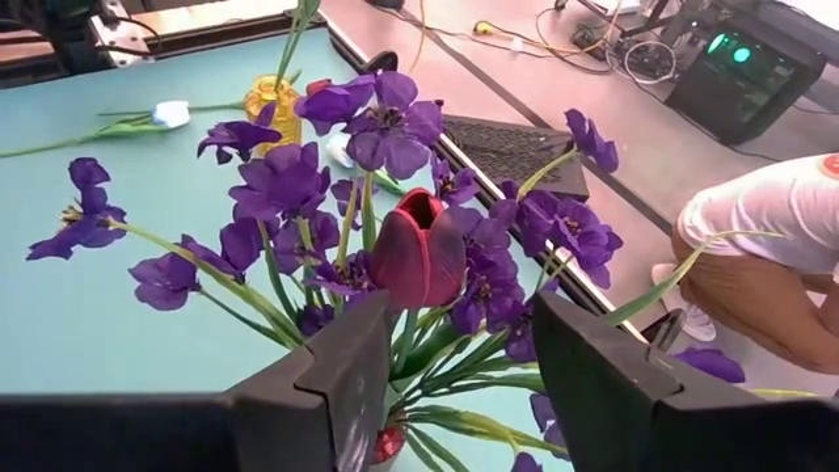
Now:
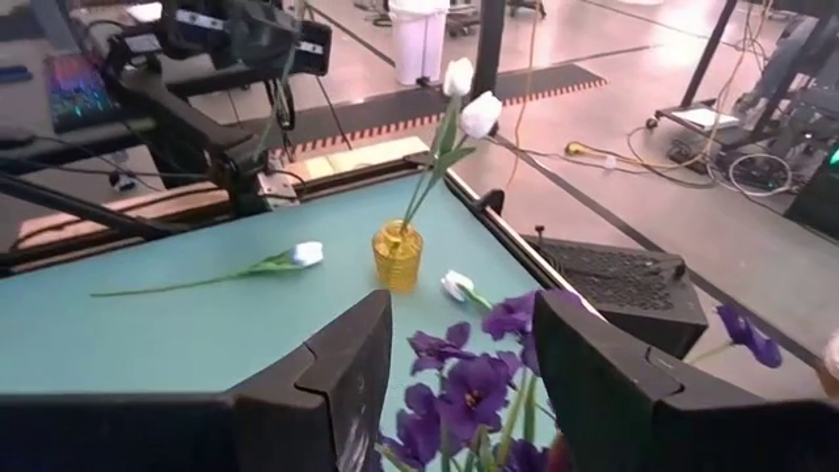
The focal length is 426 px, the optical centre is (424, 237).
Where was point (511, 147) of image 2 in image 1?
[418, 24]
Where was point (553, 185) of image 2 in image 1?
[459, 66]
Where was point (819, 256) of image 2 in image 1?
[686, 139]
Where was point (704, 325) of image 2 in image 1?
[586, 195]
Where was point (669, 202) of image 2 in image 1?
[568, 87]
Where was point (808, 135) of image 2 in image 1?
[694, 23]
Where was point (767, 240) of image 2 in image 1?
[648, 125]
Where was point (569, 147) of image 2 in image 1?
[477, 27]
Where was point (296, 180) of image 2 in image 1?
[149, 33]
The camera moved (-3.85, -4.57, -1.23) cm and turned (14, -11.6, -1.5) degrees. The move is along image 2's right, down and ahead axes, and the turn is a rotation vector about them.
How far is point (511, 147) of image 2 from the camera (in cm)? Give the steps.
Same point in image 1: (418, 24)
Lens distortion: small
Corrected for the turn = (418, 24) rotated by (-14, 11.6, 1.5) degrees = (506, 141)
Disparity in y = 141 - 147 = -6 px, too small to triangulate
Estimated depth ≈ 281.5 cm
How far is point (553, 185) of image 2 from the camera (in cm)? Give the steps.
Same point in image 1: (459, 66)
Lens distortion: small
Corrected for the turn = (459, 66) rotated by (-14, 11.6, 1.5) degrees = (547, 176)
Disparity in y = 176 - 185 = -9 px, too small to triangulate
Estimated depth ≈ 250.7 cm
